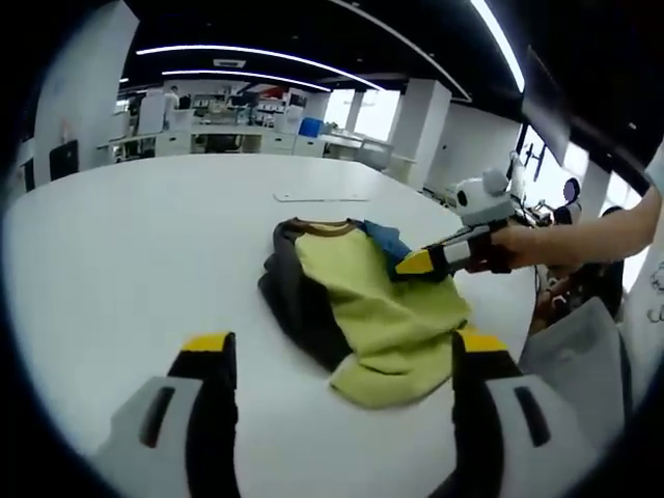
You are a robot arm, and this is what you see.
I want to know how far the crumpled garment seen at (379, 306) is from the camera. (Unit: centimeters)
23.3 centimeters.
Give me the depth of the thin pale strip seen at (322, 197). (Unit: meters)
0.602 meters.
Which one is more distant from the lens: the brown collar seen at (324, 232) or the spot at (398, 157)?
The spot at (398, 157).
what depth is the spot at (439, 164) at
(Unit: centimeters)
480.6 centimeters.
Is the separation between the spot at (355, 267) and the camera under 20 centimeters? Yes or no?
No.
